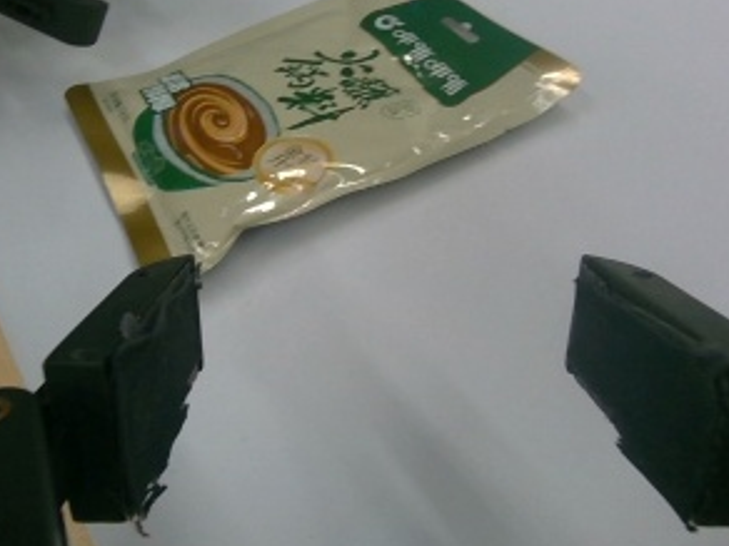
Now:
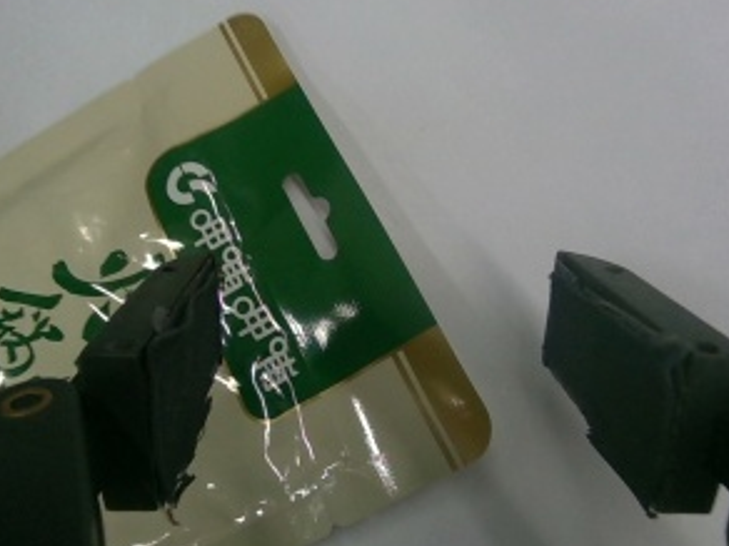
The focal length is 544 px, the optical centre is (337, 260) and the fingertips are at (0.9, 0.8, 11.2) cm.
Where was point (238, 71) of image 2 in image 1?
out of view
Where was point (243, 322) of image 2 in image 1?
[431, 70]
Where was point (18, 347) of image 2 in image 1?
[303, 77]
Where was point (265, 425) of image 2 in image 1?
[453, 106]
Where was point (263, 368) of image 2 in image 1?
[447, 86]
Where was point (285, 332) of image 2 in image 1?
[455, 72]
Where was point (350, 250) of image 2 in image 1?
[486, 38]
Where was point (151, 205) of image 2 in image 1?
[366, 31]
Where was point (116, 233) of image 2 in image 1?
[347, 41]
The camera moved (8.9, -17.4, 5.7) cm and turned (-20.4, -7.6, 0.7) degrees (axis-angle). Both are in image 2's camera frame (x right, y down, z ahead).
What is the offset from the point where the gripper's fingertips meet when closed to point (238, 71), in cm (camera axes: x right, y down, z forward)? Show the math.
In image 1: out of view, so can't triangulate
Estimated depth: about 14.3 cm
Right of the camera = (x - centre x) * depth / focal length = (238 - 337) * 14.3 / 544 = -2.6 cm
Down from the camera = (y - centre y) * depth / focal length = (71 - 260) * 14.3 / 544 = -5.0 cm
From the fingertips = (right, down, depth) - fingertips = (-2.6, -5.0, 14.3) - (0.9, 0.8, 11.2) = (-3.5, -5.8, 3.1) cm
Would the fingertips close on that exact spot? no
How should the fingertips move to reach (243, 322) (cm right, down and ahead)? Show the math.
In image 1: (431, 70)
Lens distortion: small
Without the rotation = (431, 70) rotated by (20.4, 7.6, -0.7) degrees = (535, -207)
Disparity in y = -207 - 322 = -529 px
Pixels from centre = -207 - 260 = -467 px
Depth = (focal length * move down - pixels from centre * move ahead) / disparity = (544 * (-17.4) - (-467) * 5.7) / (-529) = (-9465.6 - (-2661.9)) / (-529) = -6803.7 / (-529) = 12.9 cm
Right of the camera = (x - centre x) * depth / focal length = (243 - 337) * 12.9 / 544 = -2.2 cm
Down from the camera = (y - centre y) * depth / focal length = (322 - 260) * 12.9 / 544 = 1.5 cm
From the fingertips = (right, down, depth) - fingertips = (-2.2, 1.5, 12.9) - (0.9, 0.8, 11.2) = (-3.1, 0.7, 1.7) cm
Would the fingertips close on that exact spot? maybe
